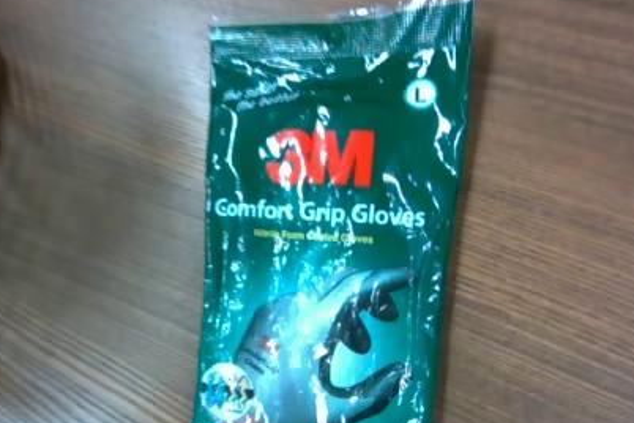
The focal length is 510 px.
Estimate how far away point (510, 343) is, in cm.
25.8
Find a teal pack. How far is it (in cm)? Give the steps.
Location: (339, 125)
Edges: (207, 261), (446, 278)
Span in the image = √((446 - 207)² + (278 - 261)²) = 240 px
True span ≈ 12.8 cm
Depth = focal length · true span / span in the image = 510 · 12.8 / 240 = 27.2 cm
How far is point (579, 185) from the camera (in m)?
0.248
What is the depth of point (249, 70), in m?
0.285
